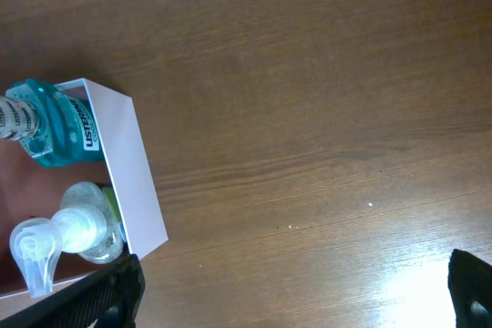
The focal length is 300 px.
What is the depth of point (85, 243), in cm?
25.5
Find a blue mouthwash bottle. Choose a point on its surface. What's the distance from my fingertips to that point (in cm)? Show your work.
Where the fingertips would meet: pixel (283, 271), depth ≈ 9.5 cm
Blue mouthwash bottle: pixel (45, 118), depth ≈ 24.5 cm
Ahead = object depth − fingertip depth = 24.5 − 9.5 = 15.0 cm
Right of the fingertips ≈ -20.0 cm
Down from the fingertips ≈ -7.2 cm
Total distance = √(ahead² + right² + down²) = √(15.0² + (-20.0)² + (-7.2)²) = 26.0 cm
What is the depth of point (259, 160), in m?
0.384
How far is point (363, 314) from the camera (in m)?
0.389
